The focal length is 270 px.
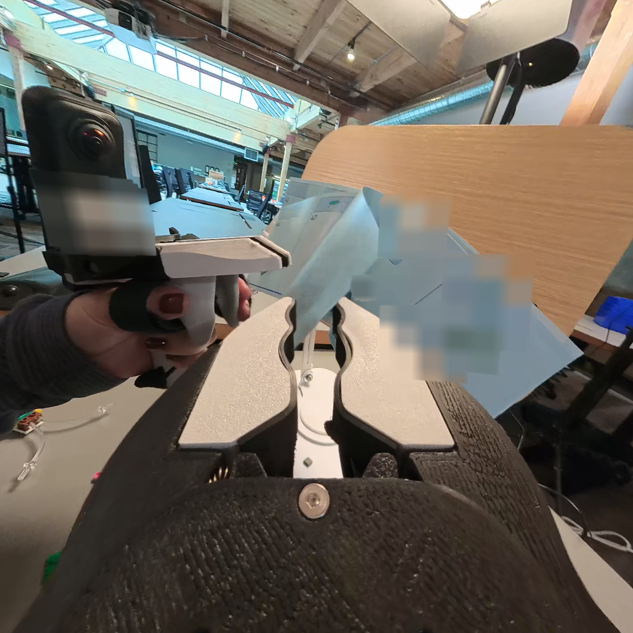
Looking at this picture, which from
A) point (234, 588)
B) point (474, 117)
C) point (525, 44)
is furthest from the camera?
point (474, 117)

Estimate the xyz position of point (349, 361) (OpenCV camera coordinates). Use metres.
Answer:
(0.011, 0.015, 0.086)

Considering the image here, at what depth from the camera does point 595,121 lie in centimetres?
192.1

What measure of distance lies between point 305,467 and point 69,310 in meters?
0.263

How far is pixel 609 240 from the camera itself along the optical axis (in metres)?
0.183

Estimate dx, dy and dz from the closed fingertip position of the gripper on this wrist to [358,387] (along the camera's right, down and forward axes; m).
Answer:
(0.012, 0.030, -0.066)

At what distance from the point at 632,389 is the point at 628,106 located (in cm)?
273.9

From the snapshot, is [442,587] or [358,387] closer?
[442,587]

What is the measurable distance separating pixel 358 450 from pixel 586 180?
26.1cm

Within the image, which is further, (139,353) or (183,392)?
(139,353)

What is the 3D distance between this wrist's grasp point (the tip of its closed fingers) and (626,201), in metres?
0.224

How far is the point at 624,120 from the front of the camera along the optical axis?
2619 mm

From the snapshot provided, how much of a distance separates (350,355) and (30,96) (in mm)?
211

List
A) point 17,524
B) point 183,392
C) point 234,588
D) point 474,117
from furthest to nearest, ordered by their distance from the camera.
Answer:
point 474,117 → point 17,524 → point 183,392 → point 234,588

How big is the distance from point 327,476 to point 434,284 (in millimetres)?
237

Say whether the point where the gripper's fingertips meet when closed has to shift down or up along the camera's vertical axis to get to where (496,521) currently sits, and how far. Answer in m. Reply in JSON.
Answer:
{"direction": "down", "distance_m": 0.048}

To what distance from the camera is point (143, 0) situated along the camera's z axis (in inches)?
158.93

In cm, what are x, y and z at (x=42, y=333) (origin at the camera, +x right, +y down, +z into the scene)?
(-16.7, 1.0, 16.2)

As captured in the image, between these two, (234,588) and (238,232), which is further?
(238,232)

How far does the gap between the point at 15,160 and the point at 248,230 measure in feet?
12.593

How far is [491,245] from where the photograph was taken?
0.226 m

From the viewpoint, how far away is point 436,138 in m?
0.266

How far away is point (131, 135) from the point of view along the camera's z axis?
3.349ft

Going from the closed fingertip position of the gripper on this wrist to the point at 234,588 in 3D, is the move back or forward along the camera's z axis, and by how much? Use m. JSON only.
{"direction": "back", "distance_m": 0.104}

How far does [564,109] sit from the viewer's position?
9.776 ft

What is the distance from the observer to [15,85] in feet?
15.472

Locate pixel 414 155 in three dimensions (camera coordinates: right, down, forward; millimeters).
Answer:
(103, -169, 279)
